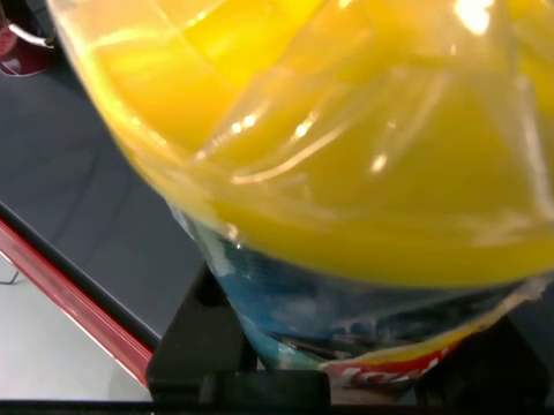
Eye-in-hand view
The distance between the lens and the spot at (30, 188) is 0.346m.
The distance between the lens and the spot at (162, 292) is 0.275m.
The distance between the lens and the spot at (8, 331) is 1.196m.
